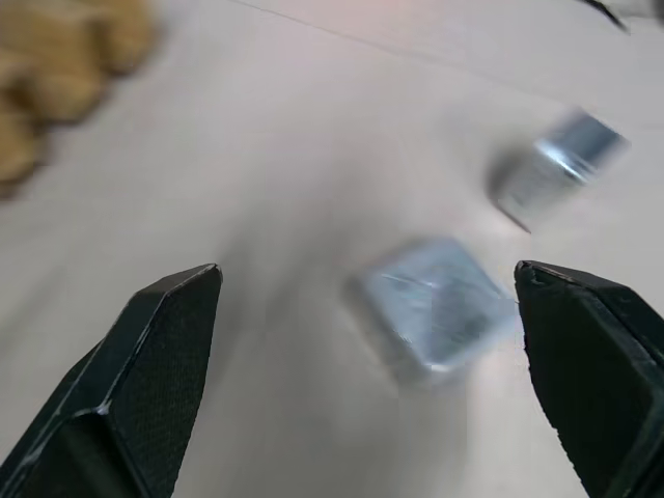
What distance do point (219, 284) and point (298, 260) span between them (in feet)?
0.221

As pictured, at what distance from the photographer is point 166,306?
7.0 centimetres

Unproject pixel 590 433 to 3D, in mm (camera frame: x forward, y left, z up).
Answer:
(68, -44, -31)

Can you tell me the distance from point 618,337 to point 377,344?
0.094m

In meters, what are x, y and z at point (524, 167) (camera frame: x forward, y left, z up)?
(0.175, -0.084, 0.034)

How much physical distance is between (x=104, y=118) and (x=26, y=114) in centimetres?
3.9

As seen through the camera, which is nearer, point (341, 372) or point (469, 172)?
point (341, 372)

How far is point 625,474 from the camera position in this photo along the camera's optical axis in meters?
0.060

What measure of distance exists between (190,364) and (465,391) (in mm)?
100

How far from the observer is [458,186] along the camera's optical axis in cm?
20.4

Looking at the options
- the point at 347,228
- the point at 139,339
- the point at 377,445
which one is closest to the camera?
the point at 139,339

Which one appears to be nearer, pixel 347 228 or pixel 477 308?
pixel 477 308

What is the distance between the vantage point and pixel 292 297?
15.5cm

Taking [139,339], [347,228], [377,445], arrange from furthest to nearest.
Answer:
1. [347,228]
2. [377,445]
3. [139,339]

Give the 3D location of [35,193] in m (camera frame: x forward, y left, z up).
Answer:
(0.161, 0.115, 0.021)

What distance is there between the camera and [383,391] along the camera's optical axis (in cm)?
14.0

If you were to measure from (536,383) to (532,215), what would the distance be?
12.0 cm

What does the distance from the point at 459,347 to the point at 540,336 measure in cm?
4.6

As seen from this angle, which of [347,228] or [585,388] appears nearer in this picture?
[585,388]

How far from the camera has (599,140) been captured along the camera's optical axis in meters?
0.169

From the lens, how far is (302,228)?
175 millimetres

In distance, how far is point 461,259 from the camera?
0.148m

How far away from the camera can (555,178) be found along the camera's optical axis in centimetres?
16.8
